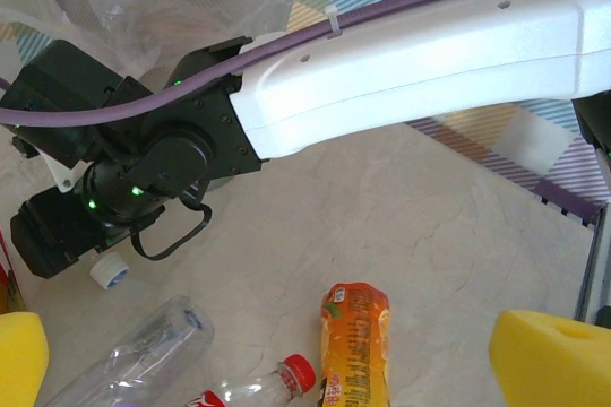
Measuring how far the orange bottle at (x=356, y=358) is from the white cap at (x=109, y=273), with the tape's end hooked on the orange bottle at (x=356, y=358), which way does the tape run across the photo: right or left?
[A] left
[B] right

A

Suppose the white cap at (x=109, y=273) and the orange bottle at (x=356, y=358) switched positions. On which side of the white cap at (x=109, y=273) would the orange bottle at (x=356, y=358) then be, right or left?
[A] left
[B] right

A

